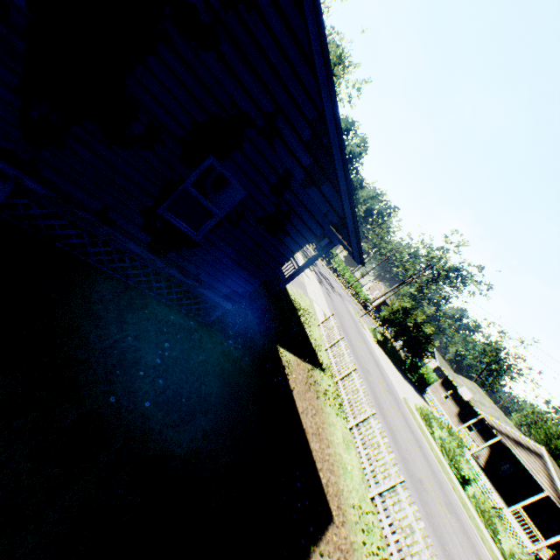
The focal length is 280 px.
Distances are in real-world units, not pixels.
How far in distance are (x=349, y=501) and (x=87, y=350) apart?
7.96 meters

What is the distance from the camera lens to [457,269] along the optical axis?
1859 inches

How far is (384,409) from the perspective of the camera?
17.8 m

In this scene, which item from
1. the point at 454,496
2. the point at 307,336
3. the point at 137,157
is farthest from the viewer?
the point at 454,496

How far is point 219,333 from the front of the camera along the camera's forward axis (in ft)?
27.0

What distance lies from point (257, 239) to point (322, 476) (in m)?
6.65

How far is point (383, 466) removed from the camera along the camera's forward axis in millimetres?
9336

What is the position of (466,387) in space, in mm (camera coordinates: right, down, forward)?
(25979, 14906, 38938)

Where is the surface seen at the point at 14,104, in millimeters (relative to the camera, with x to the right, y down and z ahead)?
(-3946, -2607, 4160)

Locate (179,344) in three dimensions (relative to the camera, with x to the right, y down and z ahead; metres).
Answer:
(-2.36, 1.51, 6.59)

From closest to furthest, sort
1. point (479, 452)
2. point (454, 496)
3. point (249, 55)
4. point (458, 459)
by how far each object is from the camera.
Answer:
point (249, 55)
point (454, 496)
point (458, 459)
point (479, 452)

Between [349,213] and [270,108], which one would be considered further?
[349,213]

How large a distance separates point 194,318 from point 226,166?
4.20 m

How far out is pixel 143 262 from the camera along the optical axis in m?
6.36

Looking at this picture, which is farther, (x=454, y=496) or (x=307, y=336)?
(x=454, y=496)

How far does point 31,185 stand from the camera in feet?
15.5

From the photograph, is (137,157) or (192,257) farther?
(192,257)

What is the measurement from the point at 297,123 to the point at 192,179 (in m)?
2.29

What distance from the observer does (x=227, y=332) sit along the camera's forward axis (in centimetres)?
861

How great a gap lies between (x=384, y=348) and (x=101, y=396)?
39772 mm

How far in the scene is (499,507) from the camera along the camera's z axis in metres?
24.0

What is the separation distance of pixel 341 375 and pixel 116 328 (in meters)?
10.7

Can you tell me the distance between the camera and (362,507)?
27.0 ft
